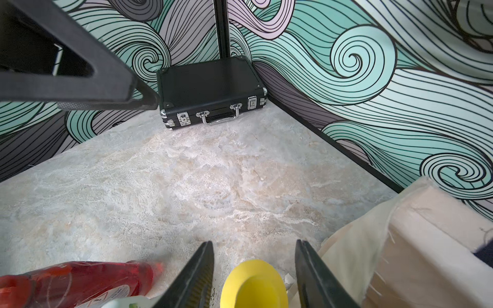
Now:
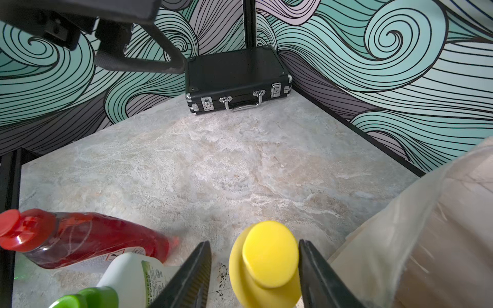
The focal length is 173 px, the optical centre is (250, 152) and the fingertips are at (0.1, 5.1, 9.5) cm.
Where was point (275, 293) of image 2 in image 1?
out of view
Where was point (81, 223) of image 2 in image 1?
[58, 278]
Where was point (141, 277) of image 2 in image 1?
out of view
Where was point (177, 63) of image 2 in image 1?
[149, 100]
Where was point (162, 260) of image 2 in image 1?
[147, 290]
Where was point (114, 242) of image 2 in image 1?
[97, 289]
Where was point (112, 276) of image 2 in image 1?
out of view
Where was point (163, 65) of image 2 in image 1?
[136, 103]
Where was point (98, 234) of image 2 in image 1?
[79, 285]
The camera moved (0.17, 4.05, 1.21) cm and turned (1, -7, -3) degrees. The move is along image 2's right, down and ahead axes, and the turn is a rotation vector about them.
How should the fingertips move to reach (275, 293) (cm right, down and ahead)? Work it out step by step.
In image 1: out of view, so can't triangulate
Depth by eye: about 7.9 cm
Right of the camera: about 1.1 cm
Down from the camera: about 6.0 cm
Offset = (right, down, depth) - fingertips = (1.1, 6.0, 7.9) - (0.1, 5.1, 9.5) = (1.0, 0.9, -1.6) cm
Would the fingertips close on that exact spot? yes
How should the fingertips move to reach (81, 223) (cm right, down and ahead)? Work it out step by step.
In image 1: (58, 278)
Lens distortion: small, but non-square pixels can throw off triangulation
Depth by eye: about 17.0 cm
Right of the camera: about -16.7 cm
Down from the camera: about 6.5 cm
Offset = (right, down, depth) - fingertips = (-16.7, 6.5, 17.0) - (0.1, 5.1, 9.5) = (-16.8, 1.4, 7.5) cm
Would the fingertips close on that exact spot? no
